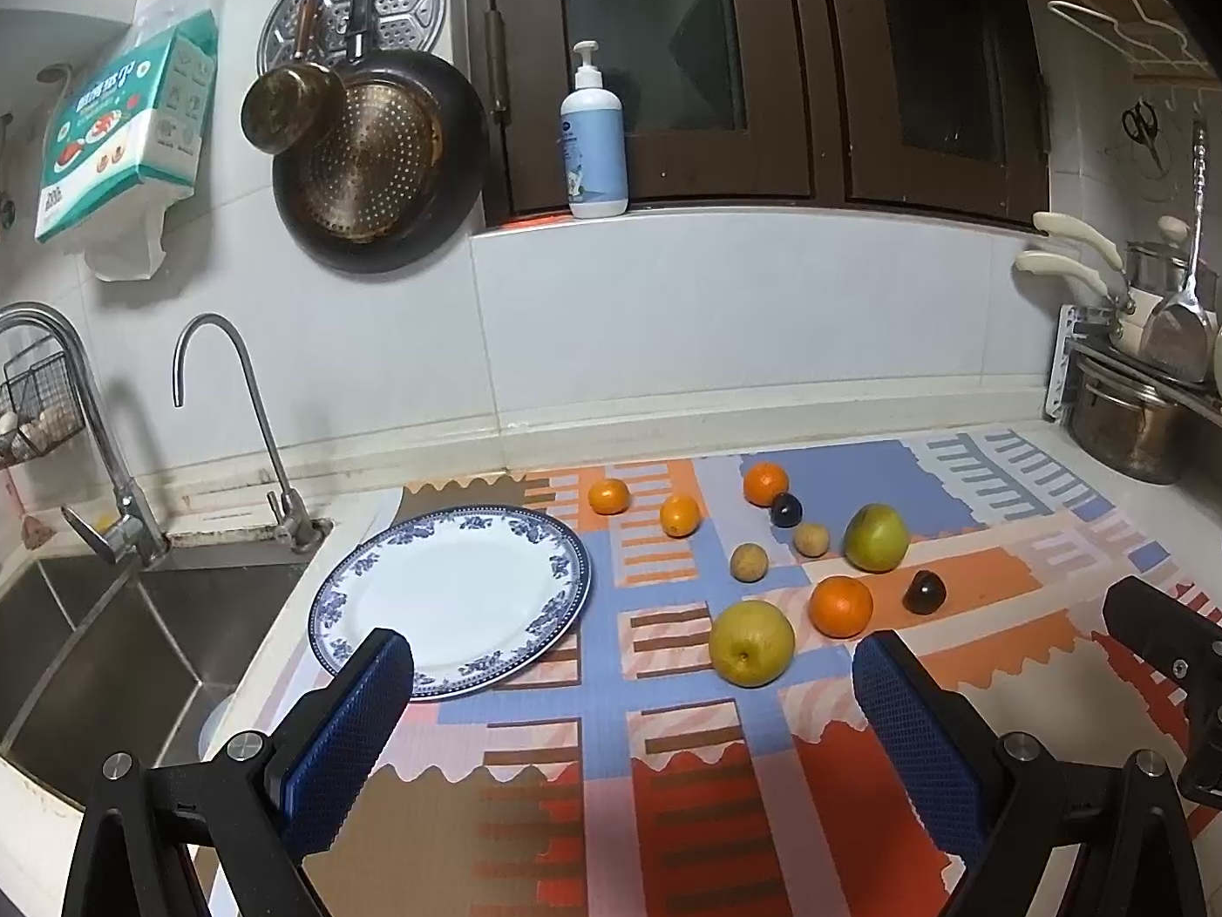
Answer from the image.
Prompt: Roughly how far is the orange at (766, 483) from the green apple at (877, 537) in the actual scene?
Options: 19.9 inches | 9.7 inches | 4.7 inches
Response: 4.7 inches

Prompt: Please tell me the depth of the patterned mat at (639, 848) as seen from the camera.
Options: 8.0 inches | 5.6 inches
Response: 8.0 inches

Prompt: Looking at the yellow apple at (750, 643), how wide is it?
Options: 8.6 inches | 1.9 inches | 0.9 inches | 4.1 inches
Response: 1.9 inches

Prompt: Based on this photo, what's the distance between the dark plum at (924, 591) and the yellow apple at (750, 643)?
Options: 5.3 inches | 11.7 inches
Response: 5.3 inches

